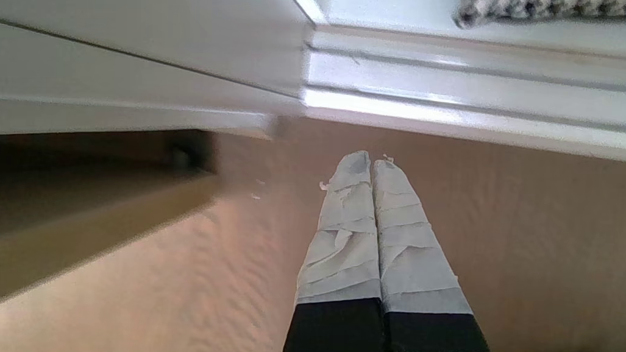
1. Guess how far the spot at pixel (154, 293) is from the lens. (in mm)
approx. 618 mm
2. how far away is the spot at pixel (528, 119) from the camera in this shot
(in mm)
approx. 433 mm
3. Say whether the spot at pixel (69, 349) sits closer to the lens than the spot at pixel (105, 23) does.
no
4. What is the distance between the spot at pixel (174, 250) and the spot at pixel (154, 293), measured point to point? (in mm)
approx. 80 mm
